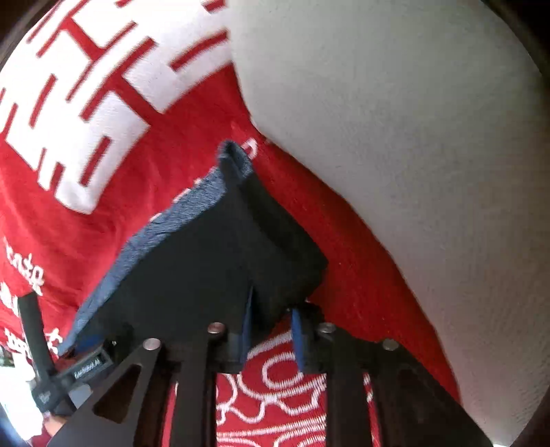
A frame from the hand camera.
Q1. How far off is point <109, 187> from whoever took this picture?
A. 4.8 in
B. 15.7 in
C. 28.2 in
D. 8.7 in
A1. D. 8.7 in

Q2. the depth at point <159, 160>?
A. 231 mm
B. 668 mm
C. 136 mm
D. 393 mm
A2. A. 231 mm

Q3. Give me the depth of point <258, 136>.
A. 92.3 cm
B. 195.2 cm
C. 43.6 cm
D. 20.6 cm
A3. D. 20.6 cm

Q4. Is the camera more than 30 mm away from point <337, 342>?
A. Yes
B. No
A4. A. Yes

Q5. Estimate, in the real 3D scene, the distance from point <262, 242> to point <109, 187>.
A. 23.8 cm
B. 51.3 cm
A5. A. 23.8 cm

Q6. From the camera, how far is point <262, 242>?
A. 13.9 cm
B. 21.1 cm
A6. A. 13.9 cm

